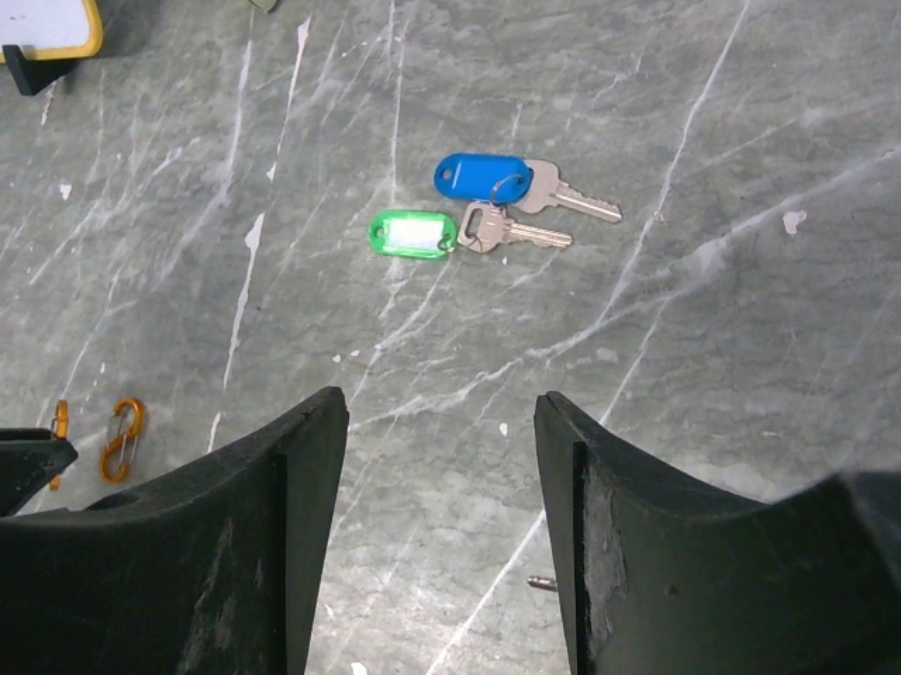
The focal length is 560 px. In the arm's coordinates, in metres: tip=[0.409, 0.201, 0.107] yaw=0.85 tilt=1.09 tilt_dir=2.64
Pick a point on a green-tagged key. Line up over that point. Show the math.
Green-tagged key: at (399, 232)
Spot straight below the gripper: (541, 406)
Offset right in the picture ≈ -0.068 m
Offset up in the picture ≈ 0.085 m
Picture right, in the arm's axes = (cos(yaw), sin(yaw)) = (cos(0.85), sin(0.85)) = (0.660, 0.751)
Picture up, in the arm's axes = (-sin(yaw), cos(yaw)) = (-0.751, 0.660)
Move = offset right × picture right + offset up × picture up = -0.068 × (0.660, 0.751) + 0.085 × (-0.751, 0.660) = (-0.109, 0.005) m
New position = tip + move = (0.409, 0.201) + (-0.109, 0.005) = (0.300, 0.206) m
Length of the move = √((-0.109)² + 0.005²) = 0.109 m
Lined up to begin with (within 0.02 m)? 0.109 ≥ 0.02, so no
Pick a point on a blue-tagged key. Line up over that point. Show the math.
Blue-tagged key: at (499, 179)
Spot straight below the gripper: (541, 406)
Offset right in the picture ≈ -0.015 m
Offset up in the picture ≈ 0.102 m
Picture right, in the arm's axes = (cos(yaw), sin(yaw)) = (cos(0.85), sin(0.85)) = (0.660, 0.751)
Picture up, in the arm's axes = (-sin(yaw), cos(yaw)) = (-0.751, 0.660)
Move = offset right × picture right + offset up × picture up = -0.015 × (0.660, 0.751) + 0.102 × (-0.751, 0.660) = (-0.087, 0.056) m
New position = tip + move = (0.409, 0.201) + (-0.087, 0.056) = (0.322, 0.257) m
Length of the move = √((-0.087)² + 0.056²) = 0.103 m
Lined up to begin with (within 0.02 m)? 0.103 ≥ 0.02, so no
